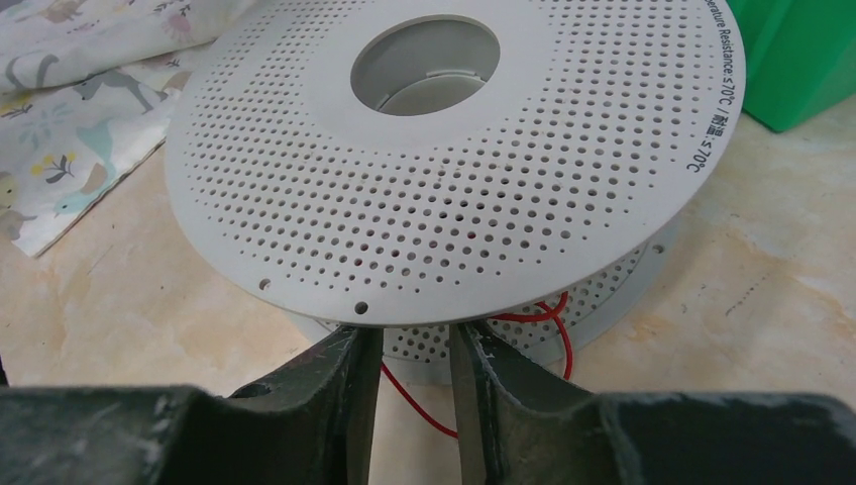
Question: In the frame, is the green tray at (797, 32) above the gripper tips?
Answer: yes

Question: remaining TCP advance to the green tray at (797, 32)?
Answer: 7.5 cm

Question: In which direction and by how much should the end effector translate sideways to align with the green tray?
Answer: right 13.5 cm

